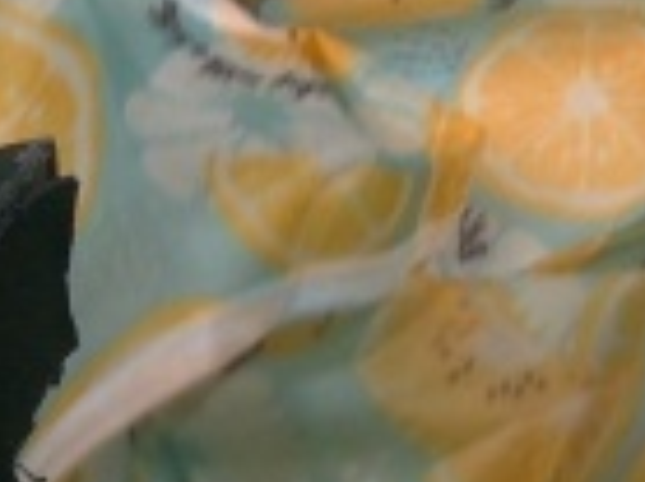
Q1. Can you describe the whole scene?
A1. A pale teal material with a print of yellow and orange citrus slices fills most of the view, and a pale strip runs diagonally across it. A dark, jagged-edged shape, possibly part of a gripper, comes in from the left. The image is rather blurry.

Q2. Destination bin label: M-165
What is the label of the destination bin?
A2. The destination bin's label is M-165.

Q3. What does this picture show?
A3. It shows a close-up of wrinkled light blue-green material printed with citrus slices, with a dark object at the left edge.

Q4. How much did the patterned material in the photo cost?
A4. The photo can't tell you its price.

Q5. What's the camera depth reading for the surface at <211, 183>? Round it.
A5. 15 centimeters

